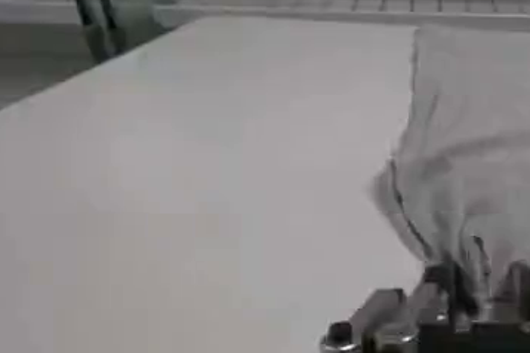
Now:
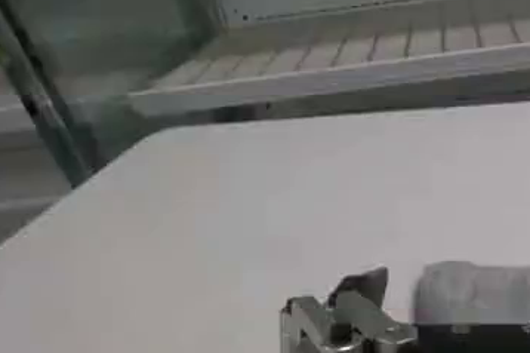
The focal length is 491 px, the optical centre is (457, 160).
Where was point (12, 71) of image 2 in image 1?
out of view
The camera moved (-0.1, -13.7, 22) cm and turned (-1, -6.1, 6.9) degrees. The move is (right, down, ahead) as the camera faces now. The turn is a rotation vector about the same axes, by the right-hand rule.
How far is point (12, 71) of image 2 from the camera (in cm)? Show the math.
Same point in image 1: out of view, so can't triangulate
Estimated depth ≈ 61.0 cm
